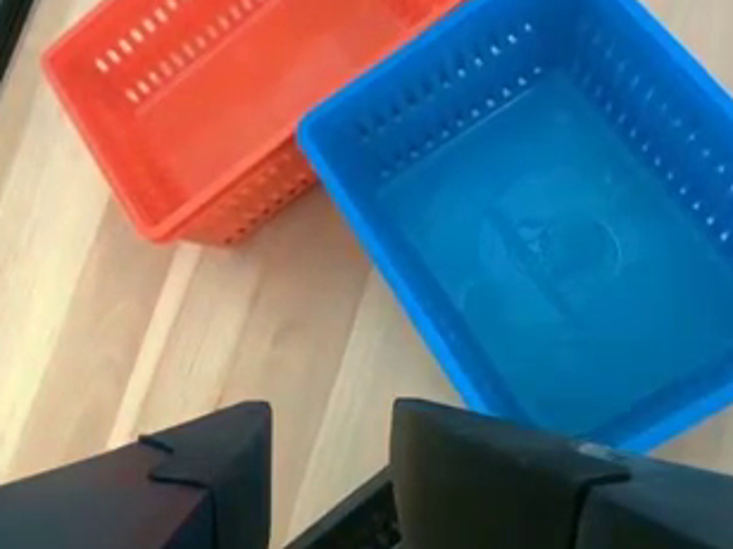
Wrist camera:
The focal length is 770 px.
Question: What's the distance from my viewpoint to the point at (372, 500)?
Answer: 0.251 meters.

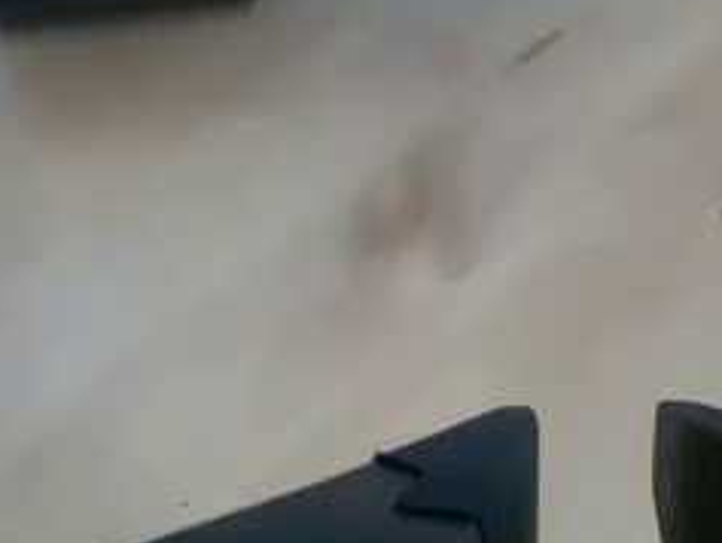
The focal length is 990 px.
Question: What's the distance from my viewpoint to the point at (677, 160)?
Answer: 0.351 meters.

